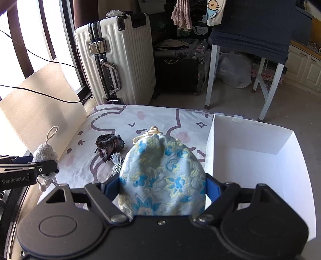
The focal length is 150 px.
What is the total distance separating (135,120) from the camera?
1.723 feet

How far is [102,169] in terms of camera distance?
1.313 ft

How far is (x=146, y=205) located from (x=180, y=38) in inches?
51.84

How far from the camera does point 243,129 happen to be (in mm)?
364

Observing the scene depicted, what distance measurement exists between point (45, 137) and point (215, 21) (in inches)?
30.19

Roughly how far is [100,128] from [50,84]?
0.268m

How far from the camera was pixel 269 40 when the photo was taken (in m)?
0.402

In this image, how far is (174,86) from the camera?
2.927ft

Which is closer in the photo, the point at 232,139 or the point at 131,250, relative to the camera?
the point at 131,250

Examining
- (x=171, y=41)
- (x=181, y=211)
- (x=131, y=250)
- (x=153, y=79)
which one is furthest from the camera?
(x=171, y=41)

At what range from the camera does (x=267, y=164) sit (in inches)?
14.78

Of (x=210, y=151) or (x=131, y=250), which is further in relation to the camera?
(x=210, y=151)

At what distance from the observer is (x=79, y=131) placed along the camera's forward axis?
524mm

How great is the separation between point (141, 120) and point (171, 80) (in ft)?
1.534

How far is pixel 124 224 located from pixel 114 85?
1.967 ft

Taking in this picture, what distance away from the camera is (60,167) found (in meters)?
0.415

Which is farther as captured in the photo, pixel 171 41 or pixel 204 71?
pixel 171 41

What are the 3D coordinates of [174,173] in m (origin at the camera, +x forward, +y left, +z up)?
(0.118, -0.008, -0.028)

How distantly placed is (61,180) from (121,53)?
0.475 m

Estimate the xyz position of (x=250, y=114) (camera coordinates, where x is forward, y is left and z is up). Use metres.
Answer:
(0.793, -0.524, 0.149)

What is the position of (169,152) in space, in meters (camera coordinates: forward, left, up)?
(0.123, -0.005, -0.012)

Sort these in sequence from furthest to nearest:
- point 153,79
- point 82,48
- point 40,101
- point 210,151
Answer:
point 153,79 > point 82,48 > point 40,101 > point 210,151

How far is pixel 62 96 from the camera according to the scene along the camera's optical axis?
1.540 ft
